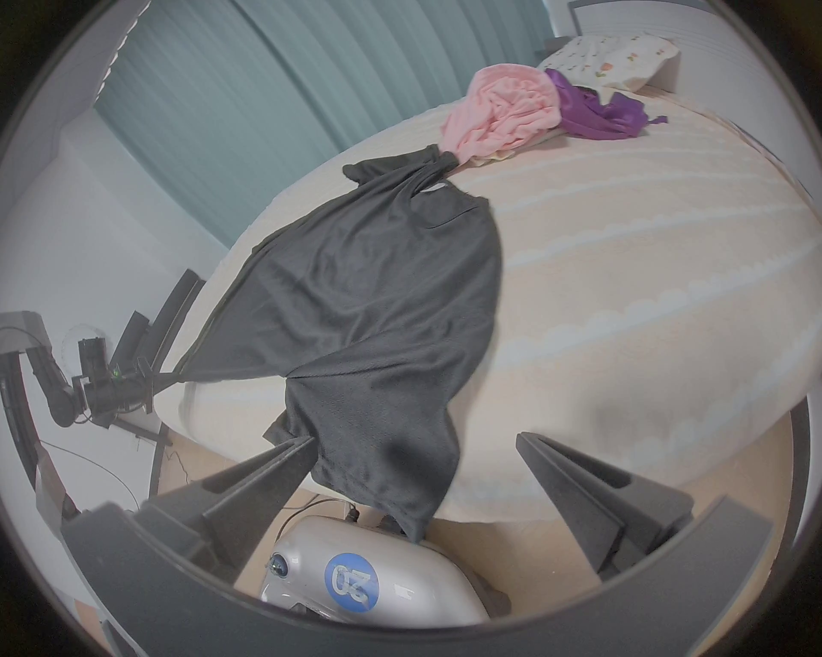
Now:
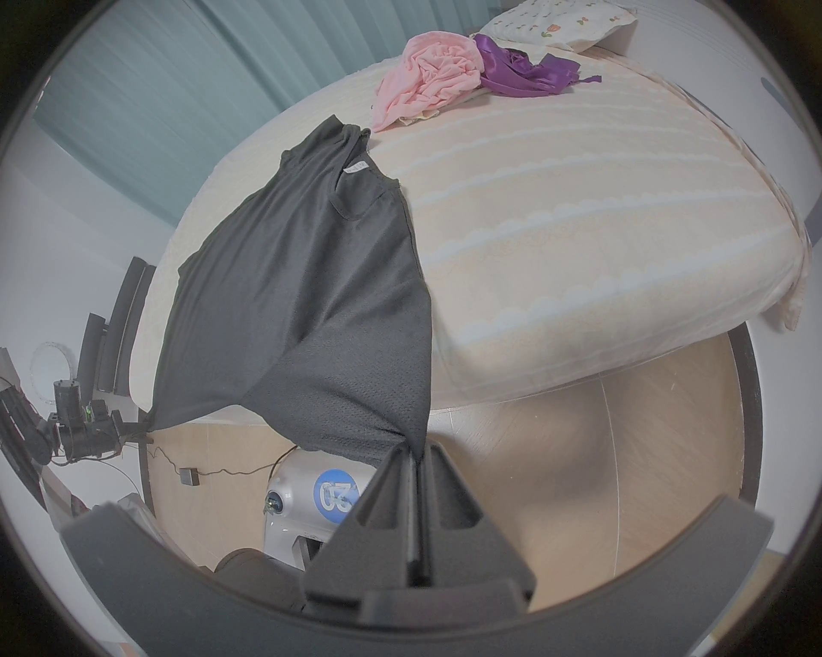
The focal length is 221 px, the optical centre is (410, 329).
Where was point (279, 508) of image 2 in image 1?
[283, 573]
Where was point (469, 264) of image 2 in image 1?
[594, 366]
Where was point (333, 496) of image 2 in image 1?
[347, 582]
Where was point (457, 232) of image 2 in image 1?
[572, 313]
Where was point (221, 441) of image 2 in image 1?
hidden
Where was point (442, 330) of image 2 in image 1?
hidden
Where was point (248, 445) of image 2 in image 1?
hidden
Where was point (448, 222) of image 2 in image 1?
[558, 295]
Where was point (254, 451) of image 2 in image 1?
hidden
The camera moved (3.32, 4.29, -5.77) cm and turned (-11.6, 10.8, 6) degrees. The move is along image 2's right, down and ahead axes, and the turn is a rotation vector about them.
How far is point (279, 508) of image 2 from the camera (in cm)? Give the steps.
Match in image 1: (283, 573)
Lens distortion: too large to triangulate
Depth ≈ 31.3 cm
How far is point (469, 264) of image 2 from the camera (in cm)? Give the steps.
Match in image 1: (594, 366)
Lens distortion: too large to triangulate
Depth ≈ 17.7 cm
